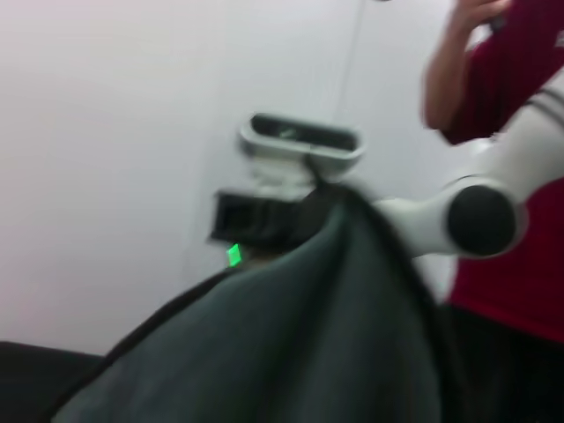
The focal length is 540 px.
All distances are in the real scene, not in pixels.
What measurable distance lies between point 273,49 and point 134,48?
0.632ft

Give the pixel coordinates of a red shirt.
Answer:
[504,90]

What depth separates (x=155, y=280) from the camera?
760mm

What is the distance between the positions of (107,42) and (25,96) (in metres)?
0.121

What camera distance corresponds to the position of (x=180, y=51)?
717mm

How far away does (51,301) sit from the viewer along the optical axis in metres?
0.725

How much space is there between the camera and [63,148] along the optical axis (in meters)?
0.694

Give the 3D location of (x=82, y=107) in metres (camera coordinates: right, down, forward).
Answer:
(-0.248, -0.136, 0.692)

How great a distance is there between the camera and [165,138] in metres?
0.732

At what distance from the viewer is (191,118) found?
739mm

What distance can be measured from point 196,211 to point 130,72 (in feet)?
0.669

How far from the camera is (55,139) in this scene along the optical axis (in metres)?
0.690

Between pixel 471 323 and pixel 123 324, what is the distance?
1.654 feet

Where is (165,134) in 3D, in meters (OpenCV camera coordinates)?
(-0.151, -0.108, 0.731)

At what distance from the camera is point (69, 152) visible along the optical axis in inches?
27.45
